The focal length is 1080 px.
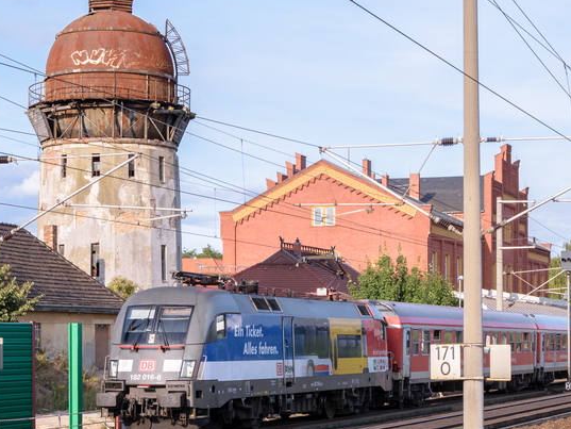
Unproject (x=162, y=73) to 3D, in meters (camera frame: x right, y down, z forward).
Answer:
(-5.56, -6.31, 49.88)

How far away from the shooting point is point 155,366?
23.3 metres

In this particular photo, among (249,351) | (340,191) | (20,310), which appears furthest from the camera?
(340,191)

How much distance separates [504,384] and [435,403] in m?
7.49

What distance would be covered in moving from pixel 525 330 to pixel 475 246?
2998cm

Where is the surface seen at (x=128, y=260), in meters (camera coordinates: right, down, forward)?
(-7.11, 2.09, 49.31)

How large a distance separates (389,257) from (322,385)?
35774 millimetres

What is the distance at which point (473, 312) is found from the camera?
1573cm

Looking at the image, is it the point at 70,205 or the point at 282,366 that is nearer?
the point at 282,366

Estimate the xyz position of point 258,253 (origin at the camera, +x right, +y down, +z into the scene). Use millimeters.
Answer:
(-1731, 2591, 71093)

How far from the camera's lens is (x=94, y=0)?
49612 mm

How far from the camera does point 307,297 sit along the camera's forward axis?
29128 mm

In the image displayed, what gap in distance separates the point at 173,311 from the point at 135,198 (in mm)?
26210

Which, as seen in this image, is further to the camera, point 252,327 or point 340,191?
point 340,191

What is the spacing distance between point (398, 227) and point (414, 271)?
339 inches

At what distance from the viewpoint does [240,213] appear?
71.8 m

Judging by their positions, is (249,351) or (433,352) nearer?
(433,352)

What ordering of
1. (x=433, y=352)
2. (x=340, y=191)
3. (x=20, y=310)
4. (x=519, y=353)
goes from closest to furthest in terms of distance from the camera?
(x=433, y=352) → (x=20, y=310) → (x=519, y=353) → (x=340, y=191)

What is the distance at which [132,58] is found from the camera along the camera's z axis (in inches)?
1920

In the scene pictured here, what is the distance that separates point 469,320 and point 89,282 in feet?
90.0

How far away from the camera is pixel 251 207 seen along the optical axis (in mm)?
71591

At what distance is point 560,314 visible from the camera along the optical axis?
209 ft

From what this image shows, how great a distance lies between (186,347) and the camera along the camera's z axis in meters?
23.1
